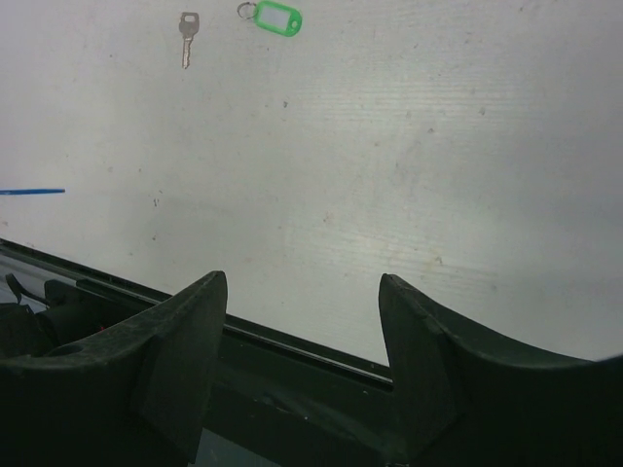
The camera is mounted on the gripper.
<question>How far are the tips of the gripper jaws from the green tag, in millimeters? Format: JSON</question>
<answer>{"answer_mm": 276}</answer>
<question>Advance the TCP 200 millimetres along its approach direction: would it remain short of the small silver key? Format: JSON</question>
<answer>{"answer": true}</answer>
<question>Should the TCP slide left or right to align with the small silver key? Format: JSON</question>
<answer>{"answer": "left"}</answer>
